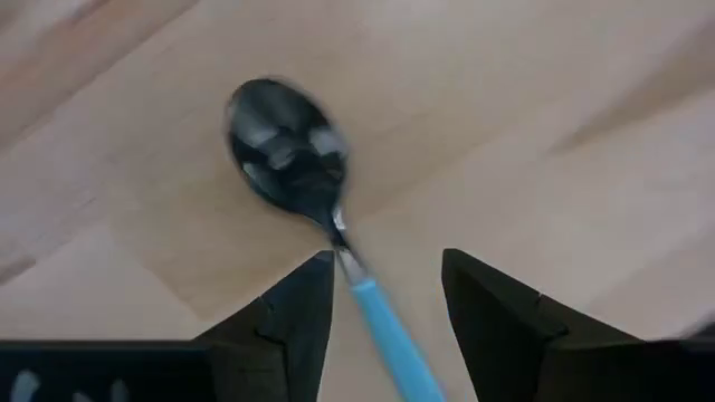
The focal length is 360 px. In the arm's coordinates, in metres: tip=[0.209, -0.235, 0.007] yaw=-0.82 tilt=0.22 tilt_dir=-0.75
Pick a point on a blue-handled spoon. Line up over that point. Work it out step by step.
Blue-handled spoon: pixel (335, 240)
Where the gripper would land: (372, 234)
Gap right in the image ≈ -0.015 m
Gap up in the image ≈ 0.000 m
Image right, in the arm's axes = (cos(yaw), sin(yaw)) = (cos(-0.82), sin(-0.82)) = (0.682, -0.731)
Image up, in the arm's axes = (-sin(yaw), cos(yaw)) = (0.731, 0.682)
Move = gap right × image right + gap up × image up = -0.015 × (0.682, -0.731) + 0.000 × (0.731, 0.682) = (-0.010, 0.011) m
Goal = tip + move = (0.209, -0.235) + (-0.010, 0.011) = (0.199, -0.224) m
Distance to move = √((-0.010)² + 0.011²) = 0.015 m
Lined up before moving (within 0.02 m)? 0.015 < 0.02, so yes
